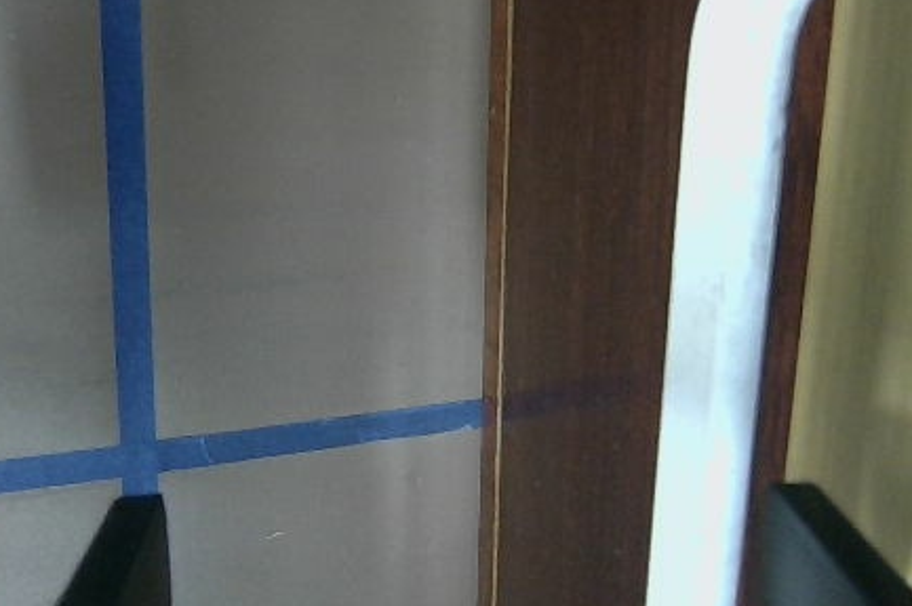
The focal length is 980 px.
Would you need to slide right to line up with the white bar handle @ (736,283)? yep
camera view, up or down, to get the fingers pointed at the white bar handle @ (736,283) up
